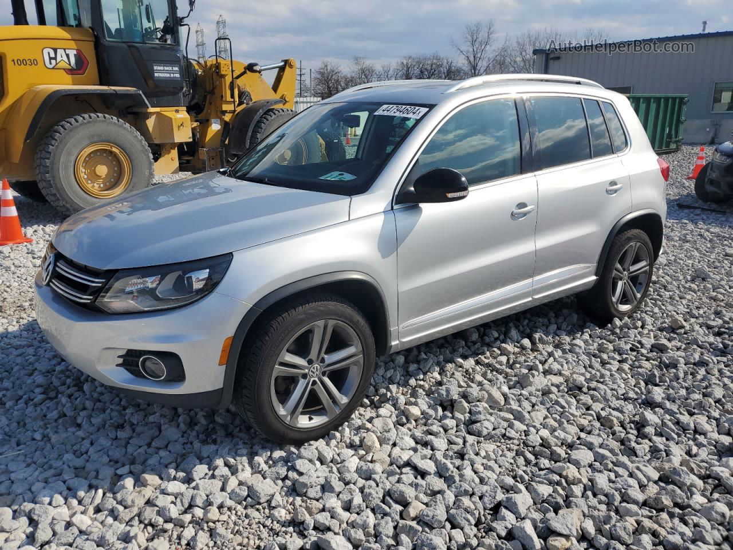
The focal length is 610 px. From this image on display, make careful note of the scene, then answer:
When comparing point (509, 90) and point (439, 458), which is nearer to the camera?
point (439, 458)

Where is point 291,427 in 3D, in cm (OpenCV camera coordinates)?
(-37, 77, 304)

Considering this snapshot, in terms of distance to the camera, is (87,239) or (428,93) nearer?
(87,239)

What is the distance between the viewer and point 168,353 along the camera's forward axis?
107 inches

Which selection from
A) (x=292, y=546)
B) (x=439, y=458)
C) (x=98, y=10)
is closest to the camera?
(x=292, y=546)

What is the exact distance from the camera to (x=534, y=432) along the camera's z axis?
3260 mm

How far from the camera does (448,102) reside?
11.8 ft

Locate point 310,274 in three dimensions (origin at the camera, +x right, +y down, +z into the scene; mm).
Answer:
(-269, -4, 2891)

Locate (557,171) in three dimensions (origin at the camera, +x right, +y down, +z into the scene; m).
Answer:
(1.27, -0.69, 4.02)

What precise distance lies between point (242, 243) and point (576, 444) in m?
1.99

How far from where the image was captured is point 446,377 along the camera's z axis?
388cm

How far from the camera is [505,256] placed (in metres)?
3.76

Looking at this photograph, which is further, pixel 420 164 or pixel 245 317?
pixel 420 164

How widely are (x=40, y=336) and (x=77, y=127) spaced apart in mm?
4147

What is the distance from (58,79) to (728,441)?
27.0ft

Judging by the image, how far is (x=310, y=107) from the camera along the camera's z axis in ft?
14.6

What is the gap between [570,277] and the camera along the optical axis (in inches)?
166

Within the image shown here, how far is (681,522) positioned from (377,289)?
5.64 feet

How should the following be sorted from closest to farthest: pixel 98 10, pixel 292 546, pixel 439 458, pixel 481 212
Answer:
pixel 292 546, pixel 439 458, pixel 481 212, pixel 98 10

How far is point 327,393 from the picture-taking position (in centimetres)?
315

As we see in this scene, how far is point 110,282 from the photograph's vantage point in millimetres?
2773

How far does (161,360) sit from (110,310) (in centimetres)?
34

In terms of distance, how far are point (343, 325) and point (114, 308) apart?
1.08m
